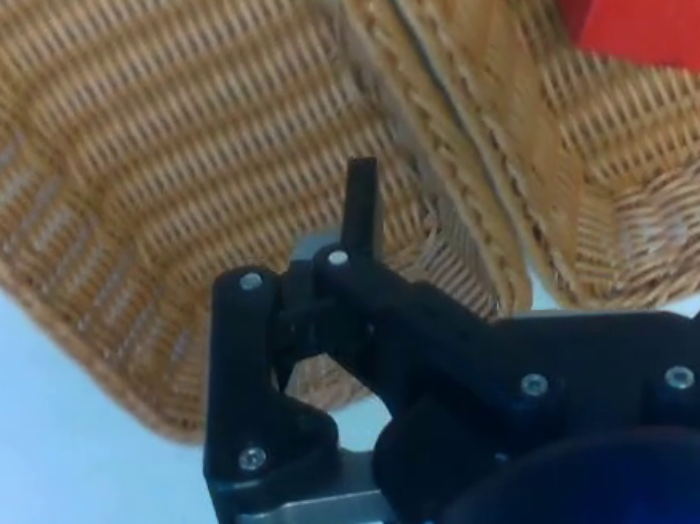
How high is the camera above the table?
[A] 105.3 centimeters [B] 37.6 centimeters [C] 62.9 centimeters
B
